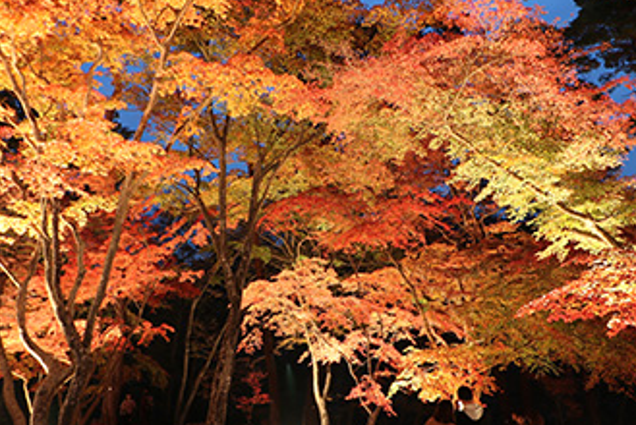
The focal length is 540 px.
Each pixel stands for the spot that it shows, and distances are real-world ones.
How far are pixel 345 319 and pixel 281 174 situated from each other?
12.3ft

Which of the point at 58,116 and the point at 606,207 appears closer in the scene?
the point at 606,207

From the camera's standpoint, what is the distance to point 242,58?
8426mm

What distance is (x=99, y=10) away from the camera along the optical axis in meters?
7.36

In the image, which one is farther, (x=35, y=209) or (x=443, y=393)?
(x=443, y=393)

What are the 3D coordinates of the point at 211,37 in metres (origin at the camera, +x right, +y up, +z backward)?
(-2.00, 3.24, -9.79)

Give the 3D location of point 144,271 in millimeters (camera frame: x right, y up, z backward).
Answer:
(-3940, -1318, -11817)

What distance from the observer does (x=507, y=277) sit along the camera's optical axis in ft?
32.1

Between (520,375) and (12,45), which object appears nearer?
(12,45)

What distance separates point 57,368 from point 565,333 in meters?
8.39

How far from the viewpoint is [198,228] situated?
14639 millimetres

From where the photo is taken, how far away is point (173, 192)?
12082 mm

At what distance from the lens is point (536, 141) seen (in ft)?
25.2

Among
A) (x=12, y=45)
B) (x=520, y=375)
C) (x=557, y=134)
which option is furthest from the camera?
(x=520, y=375)

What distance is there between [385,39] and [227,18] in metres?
3.27

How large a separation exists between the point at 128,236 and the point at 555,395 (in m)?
15.9

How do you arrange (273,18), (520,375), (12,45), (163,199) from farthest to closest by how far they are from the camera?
(520,375) > (163,199) > (273,18) > (12,45)

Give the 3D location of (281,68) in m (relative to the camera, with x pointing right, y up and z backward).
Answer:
(-0.77, 2.87, -10.65)

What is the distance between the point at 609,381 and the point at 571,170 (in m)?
5.76

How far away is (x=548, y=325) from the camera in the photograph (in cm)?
935

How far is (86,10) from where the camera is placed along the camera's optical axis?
7.19 meters

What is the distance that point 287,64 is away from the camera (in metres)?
10.6

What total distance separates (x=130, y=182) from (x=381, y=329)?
7121mm
